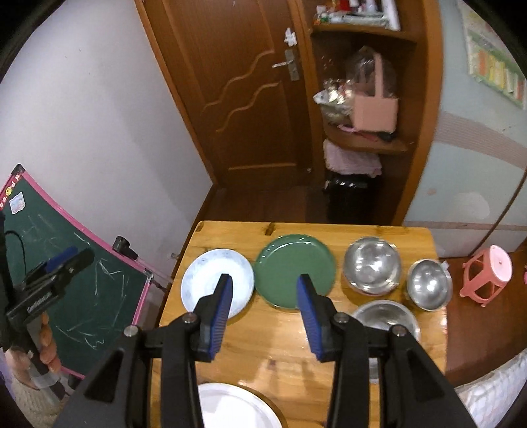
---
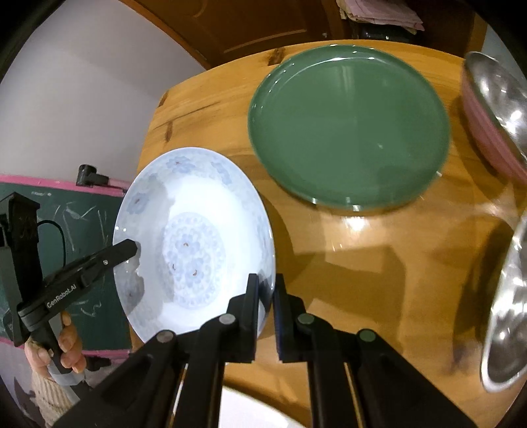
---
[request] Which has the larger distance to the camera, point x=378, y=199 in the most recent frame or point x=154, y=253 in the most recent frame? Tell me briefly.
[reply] Farther: point x=154, y=253 in the most recent frame
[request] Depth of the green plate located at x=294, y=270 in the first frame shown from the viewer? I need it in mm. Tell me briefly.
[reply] It's roughly 429 mm from the lens.
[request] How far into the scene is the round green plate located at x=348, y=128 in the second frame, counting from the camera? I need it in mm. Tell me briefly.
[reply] Depth: 141 mm.
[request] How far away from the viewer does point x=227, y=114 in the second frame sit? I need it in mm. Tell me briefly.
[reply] Its depth is about 202 mm.
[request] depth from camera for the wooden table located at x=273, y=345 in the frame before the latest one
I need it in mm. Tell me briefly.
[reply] About 345 mm.
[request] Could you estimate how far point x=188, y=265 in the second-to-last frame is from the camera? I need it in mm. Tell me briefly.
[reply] It's about 506 mm away.
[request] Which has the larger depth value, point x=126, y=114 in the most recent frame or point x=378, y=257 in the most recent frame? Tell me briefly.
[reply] Point x=126, y=114 in the most recent frame is further.
